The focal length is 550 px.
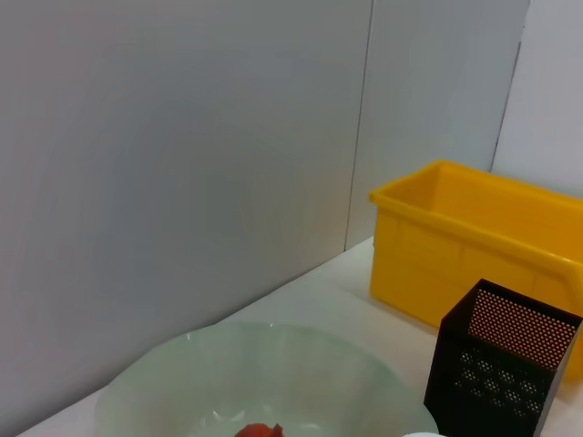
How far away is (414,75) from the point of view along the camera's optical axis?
64.4cm

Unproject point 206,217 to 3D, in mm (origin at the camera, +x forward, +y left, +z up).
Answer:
(467, 66, 3)

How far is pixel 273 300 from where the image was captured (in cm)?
55.8

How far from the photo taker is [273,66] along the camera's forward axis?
0.468 m

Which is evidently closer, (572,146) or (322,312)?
(322,312)

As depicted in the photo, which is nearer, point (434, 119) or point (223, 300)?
point (223, 300)

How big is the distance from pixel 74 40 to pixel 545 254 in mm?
361

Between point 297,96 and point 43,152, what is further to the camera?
point 297,96

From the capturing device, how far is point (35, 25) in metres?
0.316

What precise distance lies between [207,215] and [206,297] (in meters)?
0.082

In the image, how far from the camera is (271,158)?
1.654 ft

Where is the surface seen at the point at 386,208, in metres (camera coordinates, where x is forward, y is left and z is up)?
(0.507, -0.093, 0.012)

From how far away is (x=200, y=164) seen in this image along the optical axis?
44.3cm

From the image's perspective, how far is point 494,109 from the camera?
855mm

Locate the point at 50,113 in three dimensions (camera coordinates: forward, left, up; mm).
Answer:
(339, 142, 65)

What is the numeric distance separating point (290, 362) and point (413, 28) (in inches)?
15.40

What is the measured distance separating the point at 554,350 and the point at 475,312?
57 mm

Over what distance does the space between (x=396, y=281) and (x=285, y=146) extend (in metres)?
0.170

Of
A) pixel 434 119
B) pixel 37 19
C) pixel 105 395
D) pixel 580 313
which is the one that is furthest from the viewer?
pixel 434 119

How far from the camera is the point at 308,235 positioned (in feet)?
1.938

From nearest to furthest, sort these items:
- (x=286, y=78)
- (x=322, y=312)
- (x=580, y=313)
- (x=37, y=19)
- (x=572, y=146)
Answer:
1. (x=37, y=19)
2. (x=580, y=313)
3. (x=286, y=78)
4. (x=322, y=312)
5. (x=572, y=146)

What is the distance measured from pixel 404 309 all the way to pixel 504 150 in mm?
479

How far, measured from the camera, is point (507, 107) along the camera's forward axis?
2.901ft
